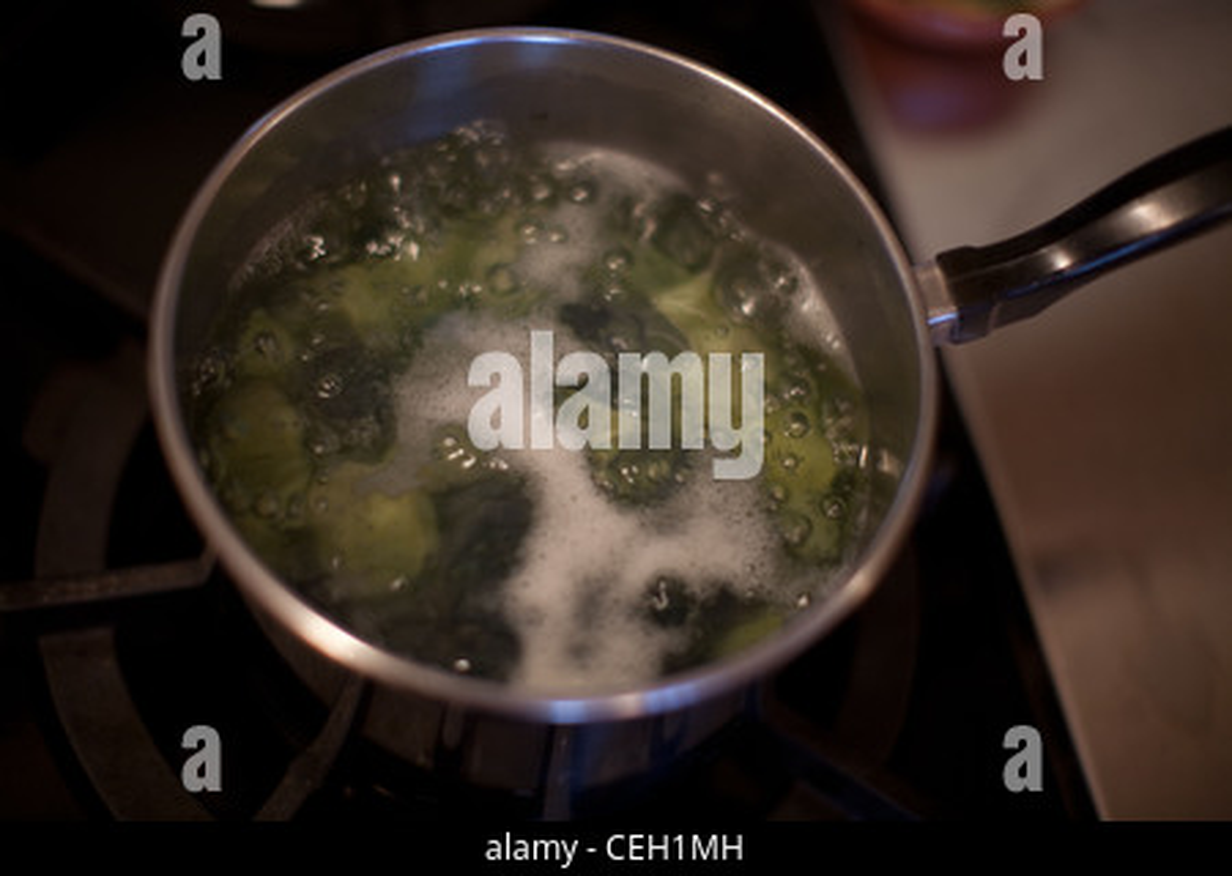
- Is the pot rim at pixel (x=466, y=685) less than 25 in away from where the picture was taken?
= yes
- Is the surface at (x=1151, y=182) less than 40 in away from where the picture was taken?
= yes
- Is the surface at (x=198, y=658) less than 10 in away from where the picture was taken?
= no
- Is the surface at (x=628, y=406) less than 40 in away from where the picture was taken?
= yes
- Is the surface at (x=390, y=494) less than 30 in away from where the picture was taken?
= yes
